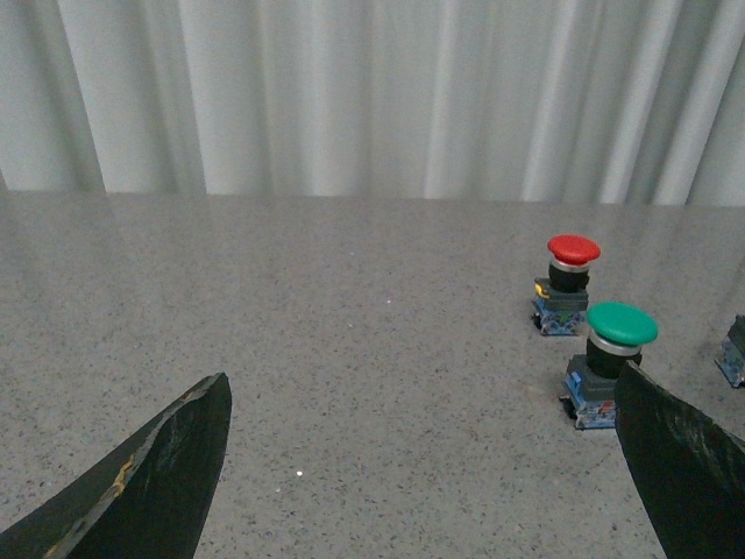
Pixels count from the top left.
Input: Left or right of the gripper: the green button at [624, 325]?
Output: Right
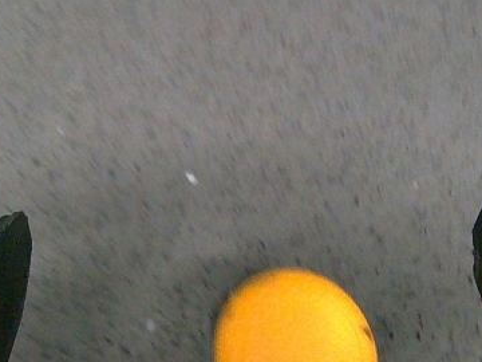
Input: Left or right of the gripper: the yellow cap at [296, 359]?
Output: Right
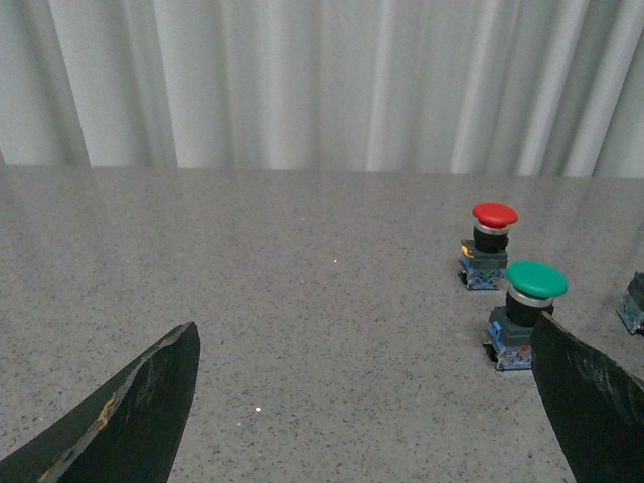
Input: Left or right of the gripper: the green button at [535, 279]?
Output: Right
